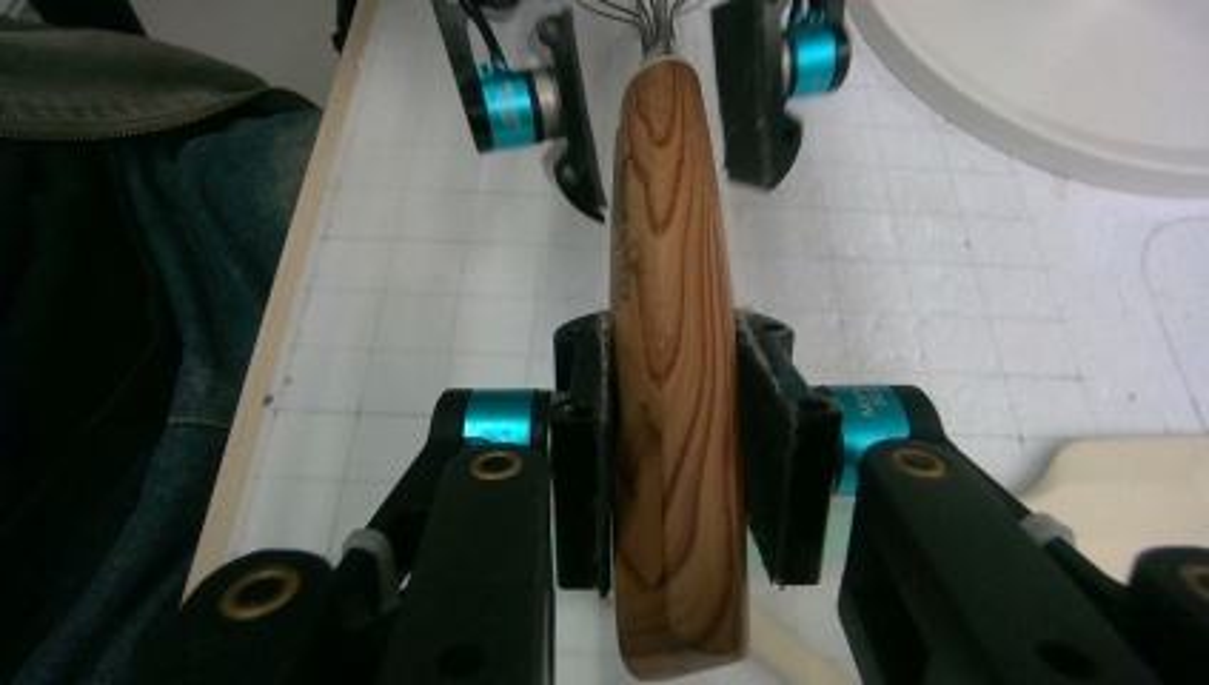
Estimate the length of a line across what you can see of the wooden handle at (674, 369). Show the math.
Real span ≈ 1.6 cm
Edges: (618, 370), (735, 368)
Apparent span = √((735 - 618)² + (370 - 368)²) = 117 px
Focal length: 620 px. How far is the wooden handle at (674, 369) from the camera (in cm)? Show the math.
Distance from the camera = focal length × real span / apparent span = 620 × 1.6 / 117 = 8.5 cm
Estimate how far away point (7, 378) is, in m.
0.213
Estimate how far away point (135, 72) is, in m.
0.300
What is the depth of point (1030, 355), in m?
0.189
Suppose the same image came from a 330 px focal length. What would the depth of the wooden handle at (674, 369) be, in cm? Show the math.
Distance from the camera = focal length × real span / apparent span = 330 × 1.6 / 117 = 4.5 cm
